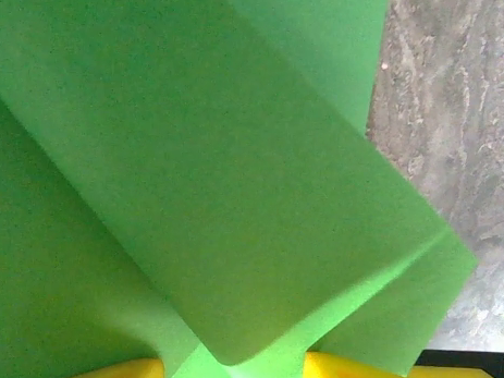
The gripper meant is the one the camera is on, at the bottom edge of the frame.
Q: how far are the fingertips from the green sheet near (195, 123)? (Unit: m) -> 0.058 m, roughly.
